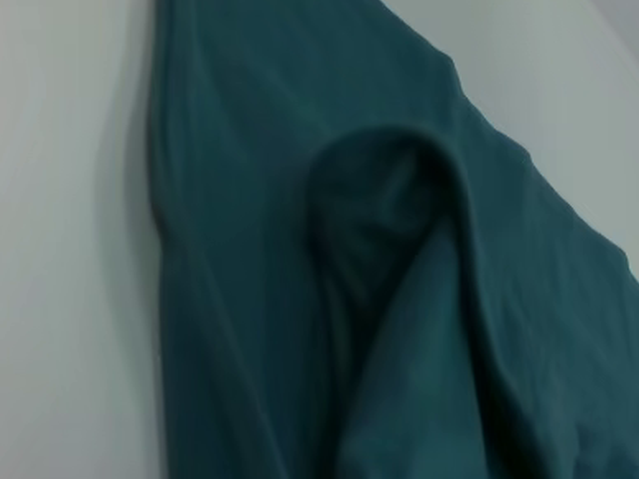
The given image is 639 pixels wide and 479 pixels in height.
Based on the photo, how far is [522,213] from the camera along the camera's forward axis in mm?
520

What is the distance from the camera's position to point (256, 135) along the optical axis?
329mm

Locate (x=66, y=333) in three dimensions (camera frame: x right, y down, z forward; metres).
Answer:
(-0.056, 0.021, 0.217)

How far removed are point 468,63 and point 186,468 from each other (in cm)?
40.8

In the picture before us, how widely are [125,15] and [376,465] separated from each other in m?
0.152

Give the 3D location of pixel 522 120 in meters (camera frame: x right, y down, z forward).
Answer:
(0.121, -0.071, 0.619)

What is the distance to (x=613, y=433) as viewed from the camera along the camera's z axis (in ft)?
1.425

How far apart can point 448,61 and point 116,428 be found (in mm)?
348

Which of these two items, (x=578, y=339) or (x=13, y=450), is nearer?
(x=13, y=450)

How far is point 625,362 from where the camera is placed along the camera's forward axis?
54.2 cm

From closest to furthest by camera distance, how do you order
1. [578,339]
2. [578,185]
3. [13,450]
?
[13,450] < [578,339] < [578,185]

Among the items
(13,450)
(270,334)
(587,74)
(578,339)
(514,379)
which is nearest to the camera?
(13,450)

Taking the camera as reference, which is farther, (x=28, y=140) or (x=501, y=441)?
(x=501, y=441)

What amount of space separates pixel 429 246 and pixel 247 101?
0.262ft

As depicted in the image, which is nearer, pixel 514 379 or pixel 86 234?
pixel 86 234

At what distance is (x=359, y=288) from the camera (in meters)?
0.315

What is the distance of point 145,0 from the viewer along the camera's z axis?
317mm

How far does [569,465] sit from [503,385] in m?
0.042

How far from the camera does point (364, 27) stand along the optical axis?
46.5 cm

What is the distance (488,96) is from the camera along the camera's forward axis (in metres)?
0.584

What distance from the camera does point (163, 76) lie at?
0.293 metres

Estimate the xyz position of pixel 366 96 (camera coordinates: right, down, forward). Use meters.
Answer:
(0.019, -0.060, 0.427)

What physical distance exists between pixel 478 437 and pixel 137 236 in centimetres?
11.9
